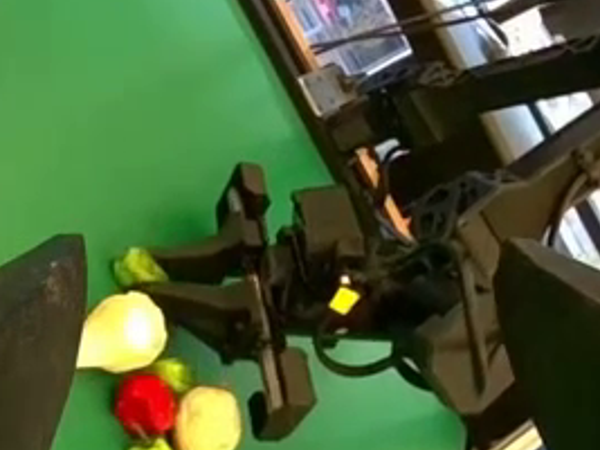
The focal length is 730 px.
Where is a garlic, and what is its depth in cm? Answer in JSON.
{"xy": [122, 331], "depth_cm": 36.7}
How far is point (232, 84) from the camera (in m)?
0.694
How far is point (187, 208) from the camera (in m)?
0.533
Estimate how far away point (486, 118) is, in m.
0.728
